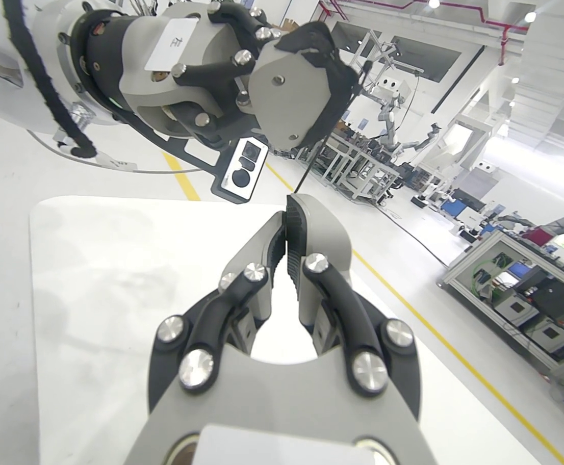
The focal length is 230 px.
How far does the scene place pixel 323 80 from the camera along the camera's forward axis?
9.5cm

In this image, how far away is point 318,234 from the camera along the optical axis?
9.7 cm

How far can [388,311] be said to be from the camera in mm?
565

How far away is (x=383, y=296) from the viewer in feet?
6.706

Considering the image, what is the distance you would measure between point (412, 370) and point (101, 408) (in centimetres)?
27.1

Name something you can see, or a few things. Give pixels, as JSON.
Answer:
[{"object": "zip tie", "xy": [310, 166]}]

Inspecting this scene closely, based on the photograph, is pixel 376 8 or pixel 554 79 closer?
pixel 554 79

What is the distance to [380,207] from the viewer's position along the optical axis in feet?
15.247

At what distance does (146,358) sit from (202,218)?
0.284 meters

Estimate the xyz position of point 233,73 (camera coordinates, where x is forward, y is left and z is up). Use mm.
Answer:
(99, 23, 75)

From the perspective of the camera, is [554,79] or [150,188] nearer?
[150,188]

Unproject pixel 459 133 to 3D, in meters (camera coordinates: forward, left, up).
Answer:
(5.042, -4.173, 2.348)

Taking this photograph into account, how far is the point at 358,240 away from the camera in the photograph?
276.7 cm

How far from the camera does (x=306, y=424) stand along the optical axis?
0.055m

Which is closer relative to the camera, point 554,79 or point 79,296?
point 79,296

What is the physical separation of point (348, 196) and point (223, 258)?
160.06 inches

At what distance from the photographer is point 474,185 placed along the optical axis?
534.5 cm

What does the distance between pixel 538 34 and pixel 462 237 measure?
13.069ft
